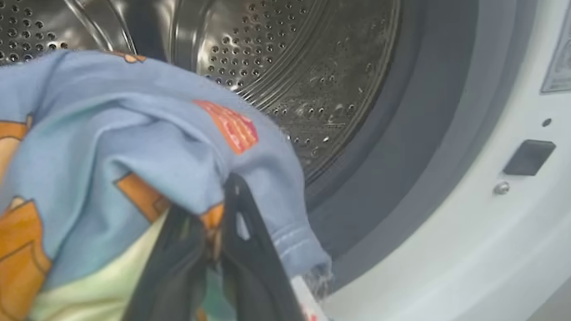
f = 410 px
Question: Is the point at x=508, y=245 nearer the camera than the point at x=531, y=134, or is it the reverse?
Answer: The point at x=531, y=134

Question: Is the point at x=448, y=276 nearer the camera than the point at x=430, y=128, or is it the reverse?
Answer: The point at x=430, y=128

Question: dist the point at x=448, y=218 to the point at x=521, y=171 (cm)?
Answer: About 4.5 cm

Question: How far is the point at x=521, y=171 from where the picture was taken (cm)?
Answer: About 23.9 cm

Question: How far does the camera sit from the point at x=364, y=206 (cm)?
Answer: About 24.0 cm

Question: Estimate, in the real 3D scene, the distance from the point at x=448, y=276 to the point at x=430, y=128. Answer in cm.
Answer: About 12.2 cm

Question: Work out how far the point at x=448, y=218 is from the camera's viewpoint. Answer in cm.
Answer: About 24.9 cm

